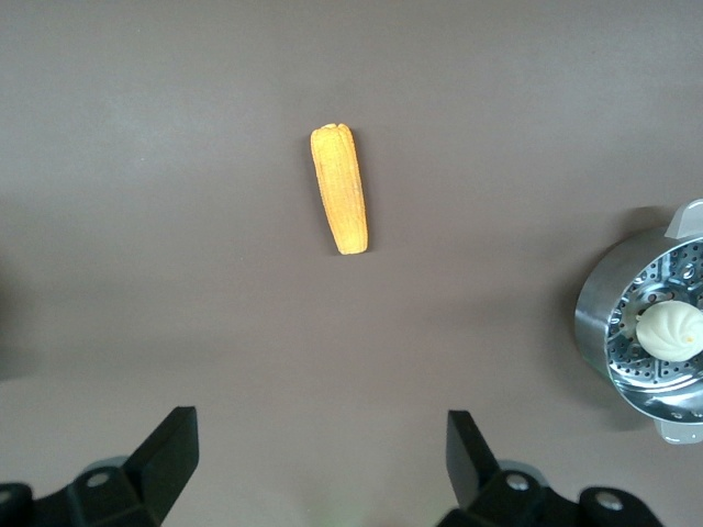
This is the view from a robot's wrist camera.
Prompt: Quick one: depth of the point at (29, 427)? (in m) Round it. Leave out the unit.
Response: 0.63

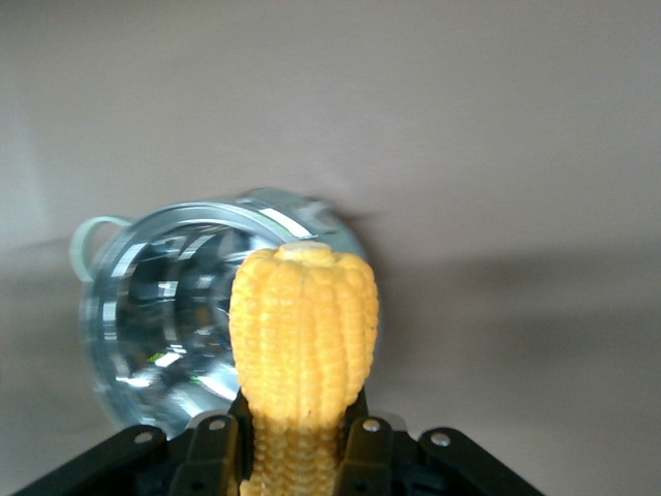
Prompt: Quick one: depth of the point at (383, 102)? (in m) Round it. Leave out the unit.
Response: 0.39

